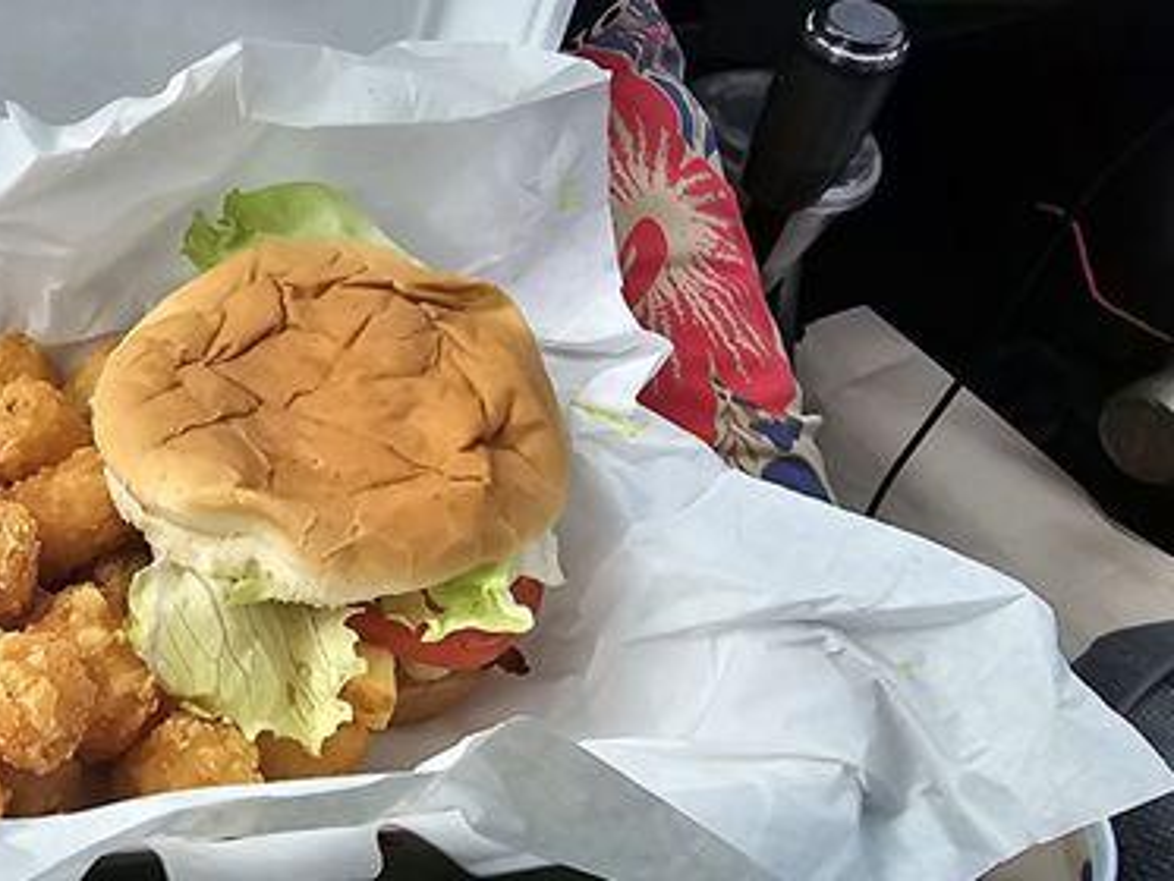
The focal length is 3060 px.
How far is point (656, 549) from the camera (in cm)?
71.6
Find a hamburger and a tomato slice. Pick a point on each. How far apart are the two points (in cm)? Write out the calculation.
Hamburger: pixel (325, 467), depth ≈ 68.1 cm
Tomato slice: pixel (454, 643), depth ≈ 68.9 cm
Offset in the image plane ≈ 4.9 cm
Depth offset = 68.9 - 68.1 = 0.8 cm
Distance = √(offset in the image plane² + depth offset²) = √(4.9² + 0.8²) = 5.0 cm
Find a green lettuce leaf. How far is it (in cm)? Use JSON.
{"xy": [243, 652], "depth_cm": 67.9}
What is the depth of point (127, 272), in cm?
76.5
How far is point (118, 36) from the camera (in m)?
0.76
